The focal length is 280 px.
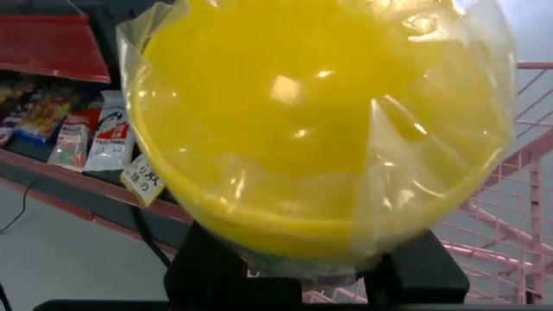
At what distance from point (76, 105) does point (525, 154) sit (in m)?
1.055

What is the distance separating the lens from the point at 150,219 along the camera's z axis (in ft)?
3.548

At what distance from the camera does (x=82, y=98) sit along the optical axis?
0.833 metres

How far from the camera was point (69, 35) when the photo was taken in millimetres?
183

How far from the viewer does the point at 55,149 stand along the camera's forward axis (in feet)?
2.461

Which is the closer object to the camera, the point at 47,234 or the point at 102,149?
the point at 102,149

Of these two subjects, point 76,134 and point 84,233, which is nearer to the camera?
point 76,134

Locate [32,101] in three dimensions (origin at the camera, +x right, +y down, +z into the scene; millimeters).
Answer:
(-776, -181, 913)

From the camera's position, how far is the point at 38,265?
48.45 inches

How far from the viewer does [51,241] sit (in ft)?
4.189

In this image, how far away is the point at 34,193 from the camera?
1335 mm

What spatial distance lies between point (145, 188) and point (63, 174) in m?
0.312

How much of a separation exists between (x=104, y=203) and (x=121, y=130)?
0.652 meters

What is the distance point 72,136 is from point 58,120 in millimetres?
116

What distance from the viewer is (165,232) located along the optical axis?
3.414 feet

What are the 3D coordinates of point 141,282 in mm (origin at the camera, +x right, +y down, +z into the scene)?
(-502, 473, 1078)

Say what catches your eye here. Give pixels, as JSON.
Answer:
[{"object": "yellow lid", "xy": [320, 121]}]

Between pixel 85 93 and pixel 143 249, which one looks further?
pixel 143 249
